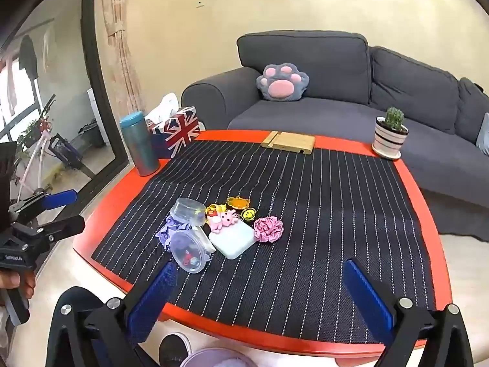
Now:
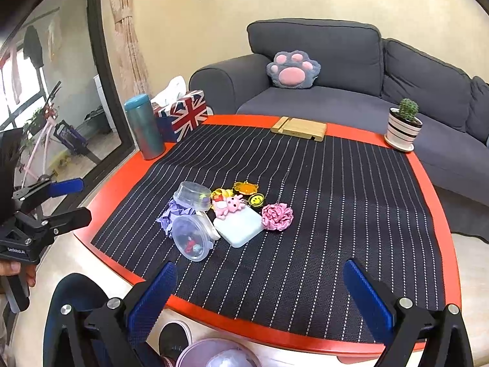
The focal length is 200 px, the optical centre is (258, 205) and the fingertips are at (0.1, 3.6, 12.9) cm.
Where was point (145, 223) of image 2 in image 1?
[144, 238]
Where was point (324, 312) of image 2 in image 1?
[315, 316]
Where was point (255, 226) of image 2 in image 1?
[248, 239]
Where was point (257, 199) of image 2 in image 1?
[249, 213]
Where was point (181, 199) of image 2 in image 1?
[177, 215]
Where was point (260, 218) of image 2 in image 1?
[252, 231]
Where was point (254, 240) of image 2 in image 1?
[247, 252]
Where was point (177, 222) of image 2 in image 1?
[175, 236]
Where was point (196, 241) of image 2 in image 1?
[193, 254]
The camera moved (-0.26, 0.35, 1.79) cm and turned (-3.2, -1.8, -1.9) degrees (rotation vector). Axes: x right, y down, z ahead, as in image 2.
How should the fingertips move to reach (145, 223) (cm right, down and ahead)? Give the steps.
Same point in image 1: (144, 238)
Lens distortion: too large to triangulate
Depth ~ 29.5 cm
Right of the camera ~ -18.8 cm
Down from the camera ~ 3.0 cm
From the fingertips = (right, down, depth) - fingertips = (-18.8, 3.0, 29.5) - (0.1, 3.6, 12.9) = (-18.9, -0.6, 16.6) cm
Between the fingers? no
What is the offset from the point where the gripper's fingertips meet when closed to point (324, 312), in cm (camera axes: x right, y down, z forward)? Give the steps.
Same point in image 1: (315, 316)
Lens distortion: too large to triangulate
Depth ~ 19.0 cm
Right of the camera ~ 7.3 cm
Down from the camera ~ 11.8 cm
From the fingertips = (right, down, depth) - fingertips = (7.3, 11.8, 19.0) - (0.1, 3.6, 12.9) = (7.2, 8.2, 6.1) cm
Between the fingers? no
